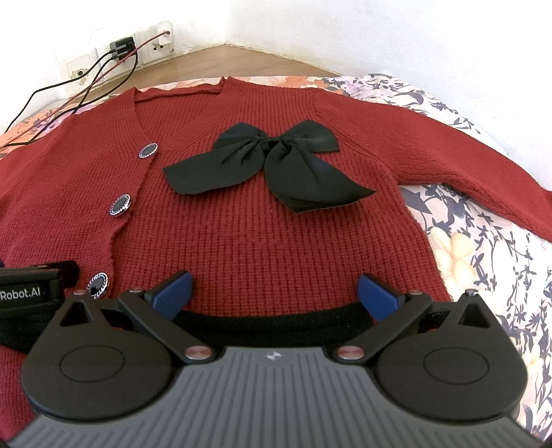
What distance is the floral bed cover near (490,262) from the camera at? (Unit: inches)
6.5 inches.
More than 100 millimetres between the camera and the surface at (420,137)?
Yes.
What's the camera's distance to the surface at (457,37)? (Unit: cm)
23.1 centimetres.
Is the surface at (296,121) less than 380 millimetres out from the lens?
Yes.
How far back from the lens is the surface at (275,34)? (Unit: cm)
46.6 centimetres.
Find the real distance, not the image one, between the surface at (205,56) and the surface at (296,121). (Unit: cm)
39.7 centimetres.
